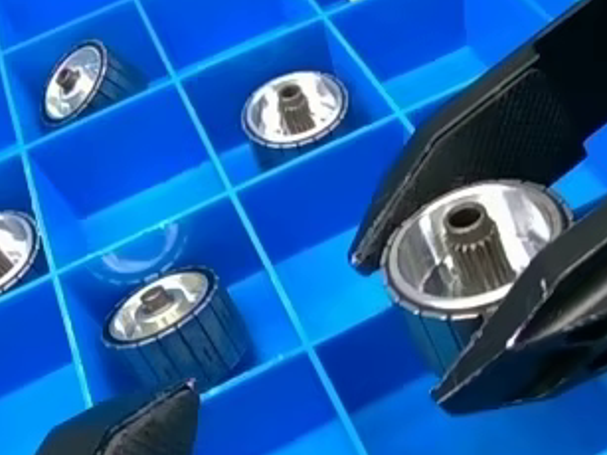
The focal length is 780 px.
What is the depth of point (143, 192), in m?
0.262
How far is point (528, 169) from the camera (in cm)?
17.8
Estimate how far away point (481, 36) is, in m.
0.256
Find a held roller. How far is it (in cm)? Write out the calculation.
Position in the image: (477, 260)
Edge pixels: (407, 317), (522, 183)
Size in pixels = sqrt((522 - 407)^2 + (317 - 183)^2) = 177 px
Real size: about 3.7 cm
Distance = focal length * real size / size in pixels = 780 * 3.7 / 177 = 16.3 cm
